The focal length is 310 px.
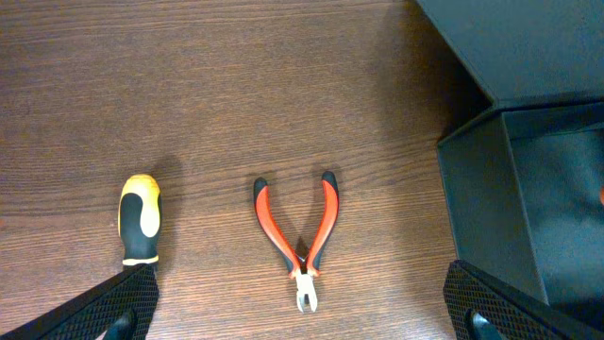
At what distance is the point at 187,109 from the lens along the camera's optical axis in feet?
0.88

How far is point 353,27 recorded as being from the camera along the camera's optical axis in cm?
28.9

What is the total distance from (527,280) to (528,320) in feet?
0.51

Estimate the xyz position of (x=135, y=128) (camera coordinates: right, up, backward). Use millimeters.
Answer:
(-145, 36, -264)

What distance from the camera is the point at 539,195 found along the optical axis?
26.2 cm

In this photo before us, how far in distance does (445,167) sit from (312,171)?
11.4 centimetres

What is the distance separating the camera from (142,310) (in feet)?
0.29

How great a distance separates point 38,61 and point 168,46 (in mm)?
116

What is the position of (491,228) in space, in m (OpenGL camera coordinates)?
(0.130, -0.040, -0.211)

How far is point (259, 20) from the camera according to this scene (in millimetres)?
288

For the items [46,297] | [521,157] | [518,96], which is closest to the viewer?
[518,96]

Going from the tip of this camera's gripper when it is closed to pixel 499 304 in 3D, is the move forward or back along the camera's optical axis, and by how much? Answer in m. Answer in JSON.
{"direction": "back", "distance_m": 0.025}

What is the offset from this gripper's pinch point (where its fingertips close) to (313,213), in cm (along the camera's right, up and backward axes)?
(1.0, -0.2, -15.9)

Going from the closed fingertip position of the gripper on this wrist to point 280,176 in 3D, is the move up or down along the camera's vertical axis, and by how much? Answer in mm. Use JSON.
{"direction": "up", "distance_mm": 29}

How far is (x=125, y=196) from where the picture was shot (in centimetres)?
22.3

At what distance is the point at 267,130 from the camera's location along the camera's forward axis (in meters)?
0.27

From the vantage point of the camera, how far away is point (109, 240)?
0.25 m

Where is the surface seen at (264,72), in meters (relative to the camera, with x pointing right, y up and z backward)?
(-0.035, 0.089, -0.278)

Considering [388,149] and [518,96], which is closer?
[518,96]

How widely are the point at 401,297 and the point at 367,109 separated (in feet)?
0.53

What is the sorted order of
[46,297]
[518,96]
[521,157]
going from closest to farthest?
[518,96] < [46,297] < [521,157]

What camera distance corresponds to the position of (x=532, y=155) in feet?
0.88

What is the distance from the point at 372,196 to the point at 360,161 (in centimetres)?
3.2

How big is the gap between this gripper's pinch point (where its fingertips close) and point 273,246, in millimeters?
158

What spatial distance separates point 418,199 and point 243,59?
0.20 metres

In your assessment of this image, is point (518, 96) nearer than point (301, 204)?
Yes

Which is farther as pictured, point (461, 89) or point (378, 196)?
point (461, 89)
